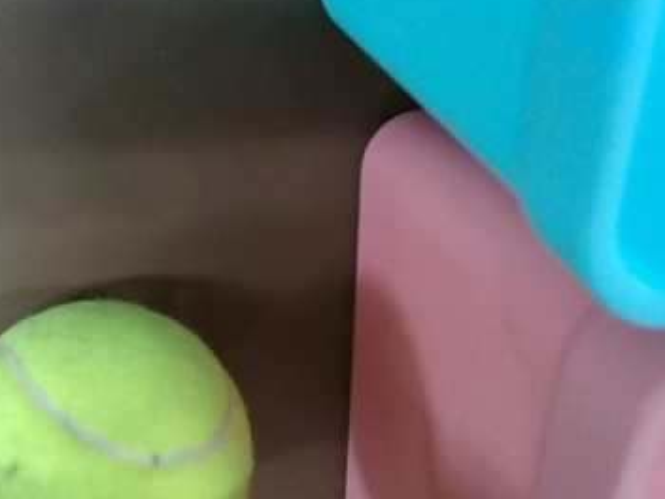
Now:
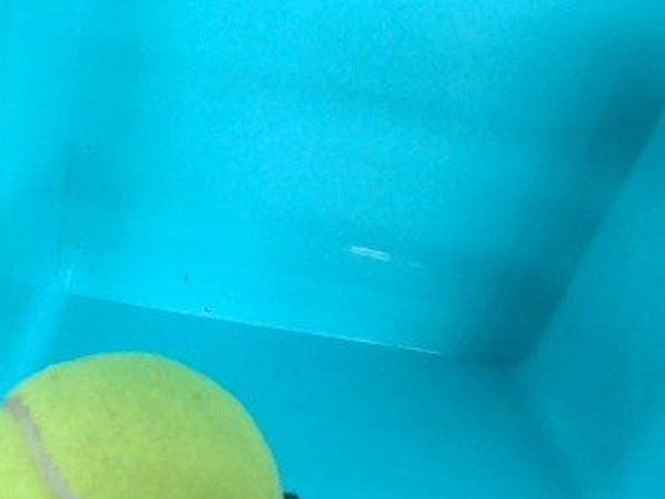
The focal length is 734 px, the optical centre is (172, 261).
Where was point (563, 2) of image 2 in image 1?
out of view
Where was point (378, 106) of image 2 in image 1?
out of view
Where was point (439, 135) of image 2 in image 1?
out of view
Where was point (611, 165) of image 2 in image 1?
out of view
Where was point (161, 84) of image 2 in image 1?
out of view
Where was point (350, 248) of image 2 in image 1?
out of view
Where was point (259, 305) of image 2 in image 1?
out of view
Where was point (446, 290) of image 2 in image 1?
out of view
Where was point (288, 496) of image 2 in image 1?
on the gripper
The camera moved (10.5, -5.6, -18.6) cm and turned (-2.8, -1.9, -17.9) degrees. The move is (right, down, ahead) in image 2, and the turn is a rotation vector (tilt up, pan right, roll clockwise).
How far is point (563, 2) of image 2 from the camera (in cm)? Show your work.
Match in image 1: out of view, so can't triangulate
Estimated depth ≈ 26.5 cm
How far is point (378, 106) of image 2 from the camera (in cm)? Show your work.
Match in image 1: out of view, so can't triangulate
Estimated depth ≈ 28.8 cm
